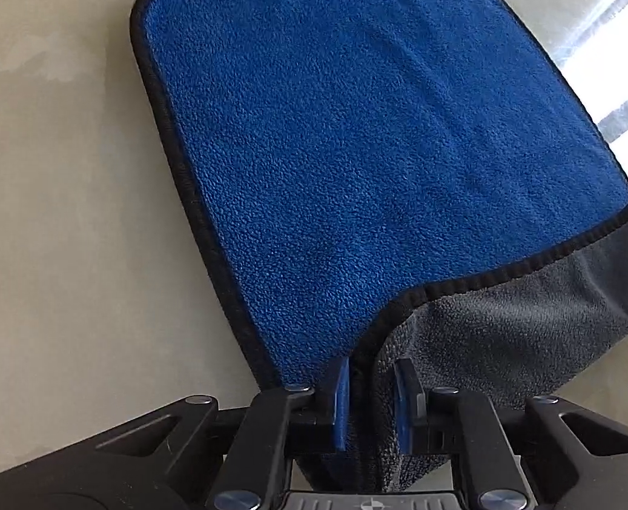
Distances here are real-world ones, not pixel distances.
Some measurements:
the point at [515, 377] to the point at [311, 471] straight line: 4 inches.
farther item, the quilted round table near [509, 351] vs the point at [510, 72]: Not found.
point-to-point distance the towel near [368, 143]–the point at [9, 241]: 7 inches.
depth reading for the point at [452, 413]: 4 inches.
